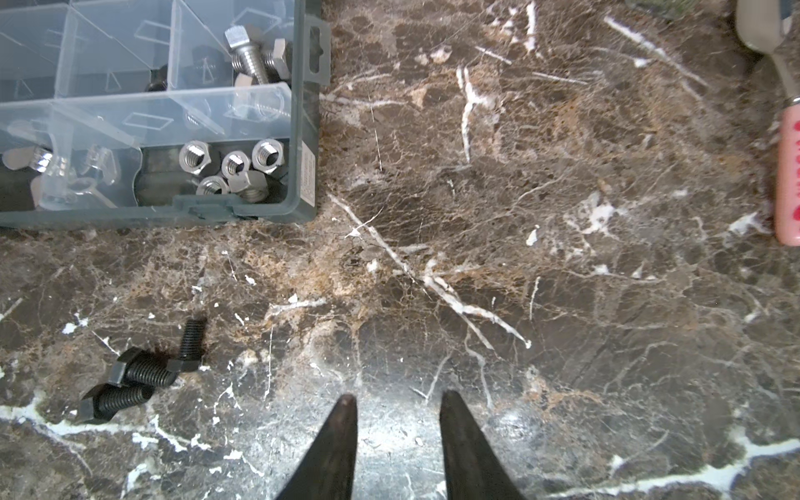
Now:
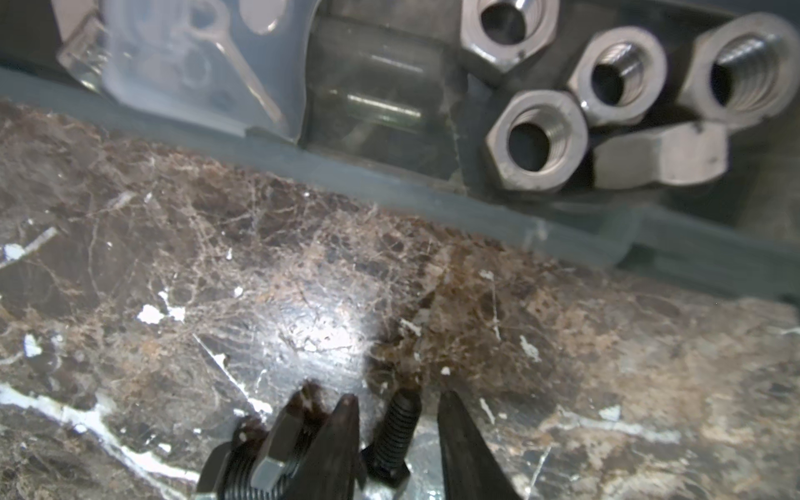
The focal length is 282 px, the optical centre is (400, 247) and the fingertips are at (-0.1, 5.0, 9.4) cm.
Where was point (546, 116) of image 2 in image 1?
[214, 183]
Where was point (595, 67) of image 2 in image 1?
[228, 164]
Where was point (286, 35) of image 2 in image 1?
[119, 183]
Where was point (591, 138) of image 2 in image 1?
[228, 186]
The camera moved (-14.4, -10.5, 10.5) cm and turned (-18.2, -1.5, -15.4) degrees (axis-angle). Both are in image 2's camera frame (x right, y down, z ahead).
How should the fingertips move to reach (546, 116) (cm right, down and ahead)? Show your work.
Same point in image 1: (214, 183)
Lens distortion: small
With the camera's turn undone = (214, 183) rotated by (18.2, 1.5, 15.4) degrees = (234, 24)
Parallax in x = 234 - 546 = -312 px
Pixels from centre = 234 - 400 = -166 px
Depth = (focal length * move right - pixels from centre * move ahead) / parallax = (282 * (-14.4) - (-166) * 10.5) / (-312) = (-4060.8 - (-1743)) / (-312) = -2317.8 / (-312) = 7.4 cm
Right of the camera: about 3.9 cm
Down from the camera: about -3.2 cm
Offset = (right, down, depth) - fingertips = (3.9, -3.2, 7.4) - (-0.1, 5.0, 9.4) = (4.0, -8.2, -2.0) cm
Between the fingers? no
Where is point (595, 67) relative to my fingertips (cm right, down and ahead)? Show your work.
Same point in image 1: (228, 164)
Lens distortion: small
With the camera's turn undone = (228, 164) rotated by (18.2, 1.5, 15.4) degrees = (252, 2)
Parallax in x = 252 - 595 = -343 px
Pixels from centre = 252 - 400 = -148 px
Depth = (focal length * move right - pixels from centre * move ahead) / parallax = (282 * (-14.4) - (-148) * 10.5) / (-343) = (-4060.8 - (-1554)) / (-343) = -2506.8 / (-343) = 7.3 cm
Right of the camera: about 5.1 cm
Down from the camera: about -4.4 cm
Offset = (right, down, depth) - fingertips = (5.1, -4.4, 7.3) - (-0.1, 5.0, 9.4) = (5.2, -9.4, -2.1) cm
Between the fingers? no
